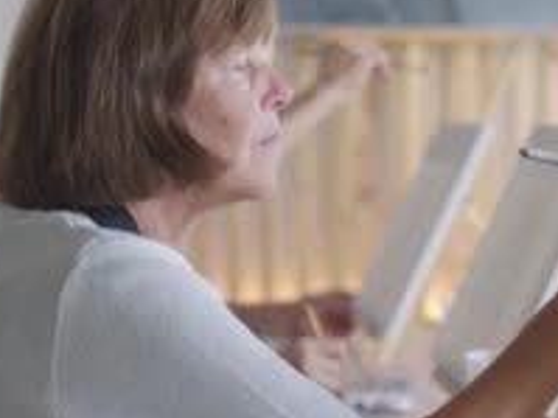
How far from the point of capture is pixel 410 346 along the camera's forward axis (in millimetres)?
3303

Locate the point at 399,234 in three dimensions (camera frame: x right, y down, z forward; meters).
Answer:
(0.21, 0.04, 3.17)

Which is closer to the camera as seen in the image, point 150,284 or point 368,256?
point 150,284

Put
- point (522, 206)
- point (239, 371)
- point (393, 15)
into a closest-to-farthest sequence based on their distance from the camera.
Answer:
point (239, 371)
point (522, 206)
point (393, 15)

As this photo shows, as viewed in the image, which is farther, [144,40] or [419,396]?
[419,396]

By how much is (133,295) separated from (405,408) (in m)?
1.11

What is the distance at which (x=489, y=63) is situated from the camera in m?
4.92

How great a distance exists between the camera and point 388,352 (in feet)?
9.66

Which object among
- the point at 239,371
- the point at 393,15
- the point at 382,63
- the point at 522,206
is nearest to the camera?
the point at 239,371

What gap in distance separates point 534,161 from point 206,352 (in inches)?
46.4

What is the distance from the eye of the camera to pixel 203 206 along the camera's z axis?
151cm

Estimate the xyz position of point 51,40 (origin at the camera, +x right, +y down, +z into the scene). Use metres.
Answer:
(-0.18, -0.13, 1.43)

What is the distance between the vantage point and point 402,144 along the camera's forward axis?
491 centimetres

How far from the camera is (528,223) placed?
2.29 meters

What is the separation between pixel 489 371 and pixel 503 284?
3.18 ft

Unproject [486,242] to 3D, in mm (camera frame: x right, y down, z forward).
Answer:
(288, 47, 2509)

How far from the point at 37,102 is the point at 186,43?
13 cm

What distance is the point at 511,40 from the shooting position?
4853mm

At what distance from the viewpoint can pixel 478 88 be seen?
16.1 ft

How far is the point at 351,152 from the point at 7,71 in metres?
3.44

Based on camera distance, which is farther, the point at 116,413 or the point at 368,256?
the point at 368,256

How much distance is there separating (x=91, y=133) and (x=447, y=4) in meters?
3.36

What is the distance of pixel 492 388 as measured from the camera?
1341 mm
